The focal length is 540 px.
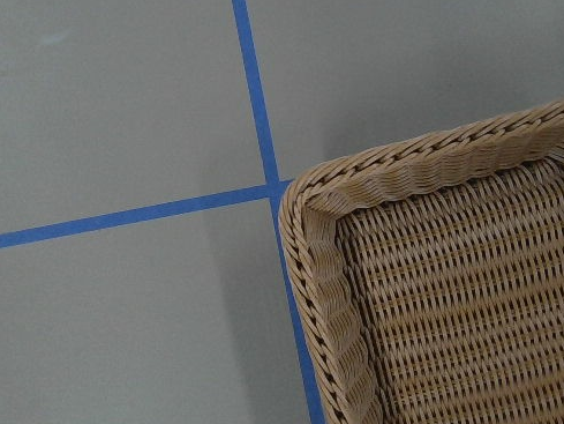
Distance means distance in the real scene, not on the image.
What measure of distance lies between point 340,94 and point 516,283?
182 mm

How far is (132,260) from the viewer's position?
1.299 feet

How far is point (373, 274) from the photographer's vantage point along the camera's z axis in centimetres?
37.9

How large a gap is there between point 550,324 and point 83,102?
0.371 meters

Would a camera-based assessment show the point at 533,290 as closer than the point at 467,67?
Yes

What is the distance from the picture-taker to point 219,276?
1.295 ft

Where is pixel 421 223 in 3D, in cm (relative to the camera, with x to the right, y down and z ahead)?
(9.8, 0.8, 37.9)

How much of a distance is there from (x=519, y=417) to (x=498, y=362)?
3.9 centimetres

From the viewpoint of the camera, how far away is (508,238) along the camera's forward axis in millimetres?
373

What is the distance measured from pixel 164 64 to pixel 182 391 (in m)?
0.242

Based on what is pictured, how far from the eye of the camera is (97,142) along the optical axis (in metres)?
0.399

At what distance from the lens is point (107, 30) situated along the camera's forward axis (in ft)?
1.312

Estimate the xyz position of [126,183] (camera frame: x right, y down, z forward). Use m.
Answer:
(-0.116, -0.022, 0.398)

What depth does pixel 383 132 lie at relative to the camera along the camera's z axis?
396mm

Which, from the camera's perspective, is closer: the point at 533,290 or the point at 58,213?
the point at 533,290

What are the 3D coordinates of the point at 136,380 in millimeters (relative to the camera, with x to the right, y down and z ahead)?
(-106, 123, 394)

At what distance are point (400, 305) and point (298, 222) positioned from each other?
0.105 meters

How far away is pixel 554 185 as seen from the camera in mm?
374

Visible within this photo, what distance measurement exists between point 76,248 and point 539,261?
13.00 inches

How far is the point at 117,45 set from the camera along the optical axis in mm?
400
